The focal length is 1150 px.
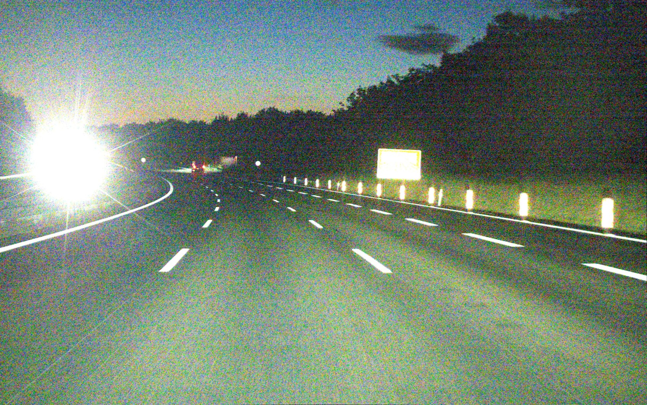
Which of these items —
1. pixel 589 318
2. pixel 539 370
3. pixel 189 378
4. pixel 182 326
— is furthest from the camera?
pixel 589 318

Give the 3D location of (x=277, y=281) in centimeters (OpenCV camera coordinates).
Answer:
(-67, 125, 1758)

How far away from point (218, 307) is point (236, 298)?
3.53 feet

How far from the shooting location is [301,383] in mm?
8782

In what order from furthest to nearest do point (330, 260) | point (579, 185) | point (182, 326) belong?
point (579, 185), point (330, 260), point (182, 326)

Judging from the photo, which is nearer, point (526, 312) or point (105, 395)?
point (105, 395)

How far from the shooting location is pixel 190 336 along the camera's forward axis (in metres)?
11.3

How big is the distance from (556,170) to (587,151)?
5.43 metres

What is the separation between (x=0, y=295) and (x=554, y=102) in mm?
51831

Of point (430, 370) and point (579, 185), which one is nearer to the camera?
point (430, 370)

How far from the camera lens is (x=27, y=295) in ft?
49.3

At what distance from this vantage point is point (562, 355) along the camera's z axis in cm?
1020

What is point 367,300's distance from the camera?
14756mm

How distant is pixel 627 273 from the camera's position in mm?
19123

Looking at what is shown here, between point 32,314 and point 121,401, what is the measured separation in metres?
5.37

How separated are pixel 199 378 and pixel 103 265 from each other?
37.8 ft

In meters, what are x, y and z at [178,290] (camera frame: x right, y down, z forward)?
(-1.95, 1.25, 15.73)

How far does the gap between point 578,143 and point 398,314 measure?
4365 centimetres

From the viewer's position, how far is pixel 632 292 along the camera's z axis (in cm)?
1606

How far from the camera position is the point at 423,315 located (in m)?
13.3

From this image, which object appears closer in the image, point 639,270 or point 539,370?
point 539,370

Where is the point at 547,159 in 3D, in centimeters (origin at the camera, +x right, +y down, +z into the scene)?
(1208, -209, 6184)

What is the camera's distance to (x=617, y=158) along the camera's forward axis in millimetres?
52051
